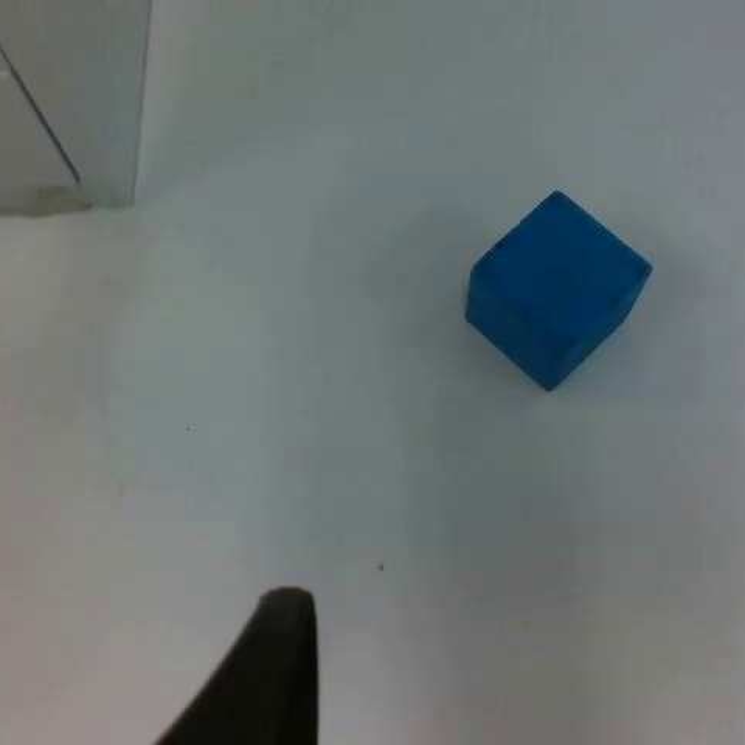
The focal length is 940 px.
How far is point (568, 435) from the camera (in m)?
0.383
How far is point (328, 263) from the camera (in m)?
0.414
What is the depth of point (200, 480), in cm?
38.4
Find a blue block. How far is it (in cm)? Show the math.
Position in the image: (561, 283)
Edges: (499, 349), (605, 229)
Size in the image = √((605 - 499)² + (349 - 229)²) = 160 px
Physical size ≈ 6.4 cm
Depth = focal length × physical size / size in the image = 940 × 6.4 / 160 = 37.6 cm
